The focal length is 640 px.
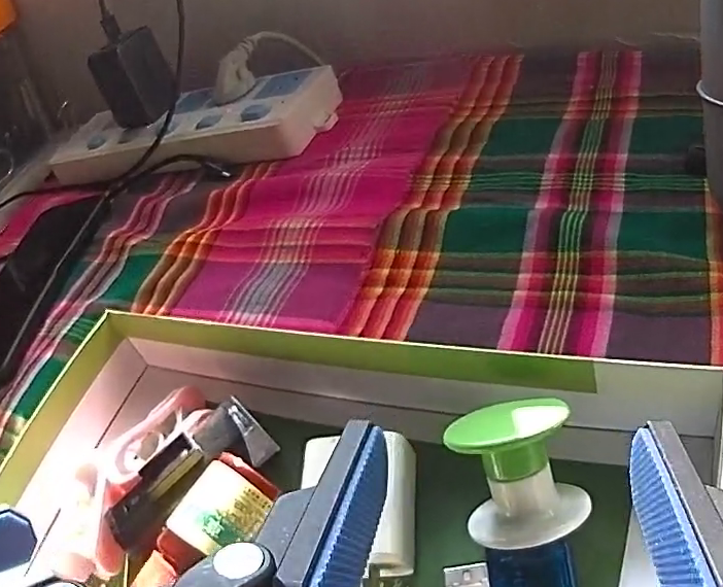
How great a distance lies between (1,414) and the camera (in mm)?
296

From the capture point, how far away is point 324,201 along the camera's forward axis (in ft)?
1.077

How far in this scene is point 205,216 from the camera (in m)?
0.357

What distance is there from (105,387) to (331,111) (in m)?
0.230

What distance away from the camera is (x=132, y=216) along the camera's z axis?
39.3cm

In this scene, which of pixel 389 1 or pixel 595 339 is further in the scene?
pixel 389 1

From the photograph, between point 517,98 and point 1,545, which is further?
point 517,98

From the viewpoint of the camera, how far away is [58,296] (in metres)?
0.362

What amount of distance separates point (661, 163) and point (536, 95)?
10.2cm

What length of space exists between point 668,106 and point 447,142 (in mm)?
120

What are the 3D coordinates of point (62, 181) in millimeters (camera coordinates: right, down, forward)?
(-256, -89, 486)

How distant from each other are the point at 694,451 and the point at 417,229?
0.518 feet

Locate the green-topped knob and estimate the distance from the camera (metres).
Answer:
(513,461), 0.150 metres

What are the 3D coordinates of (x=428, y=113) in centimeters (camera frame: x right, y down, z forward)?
(3.8, -10.6, 36.3)

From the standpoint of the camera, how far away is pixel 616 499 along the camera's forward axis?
0.162 meters

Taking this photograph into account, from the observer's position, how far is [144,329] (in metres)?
0.254

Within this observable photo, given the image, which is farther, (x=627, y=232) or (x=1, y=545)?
(x=627, y=232)

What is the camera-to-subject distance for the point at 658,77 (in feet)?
1.033
